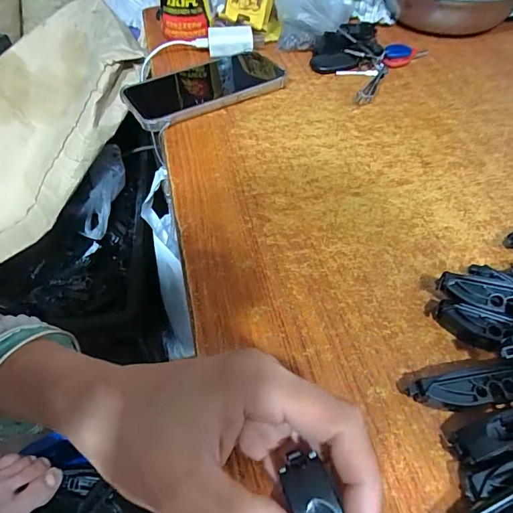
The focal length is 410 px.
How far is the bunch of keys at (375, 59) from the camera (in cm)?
47.3
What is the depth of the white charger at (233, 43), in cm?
49.4
